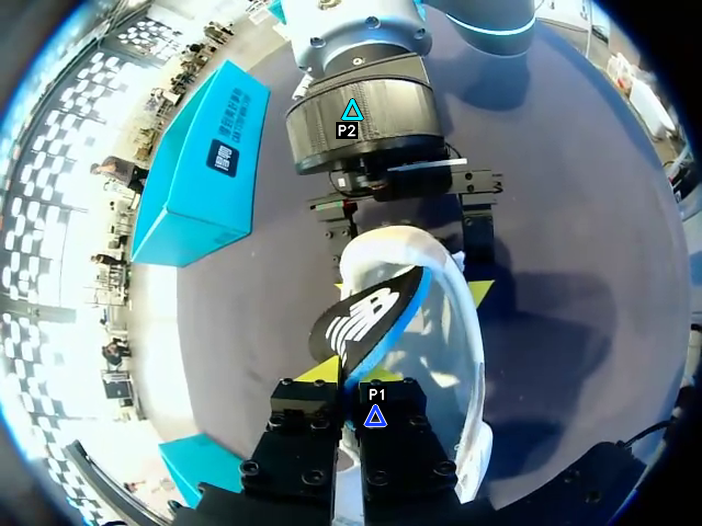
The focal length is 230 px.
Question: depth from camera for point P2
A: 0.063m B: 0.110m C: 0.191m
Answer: A

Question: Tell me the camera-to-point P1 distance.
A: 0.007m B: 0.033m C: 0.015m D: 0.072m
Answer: D

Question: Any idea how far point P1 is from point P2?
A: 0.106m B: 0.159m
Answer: A

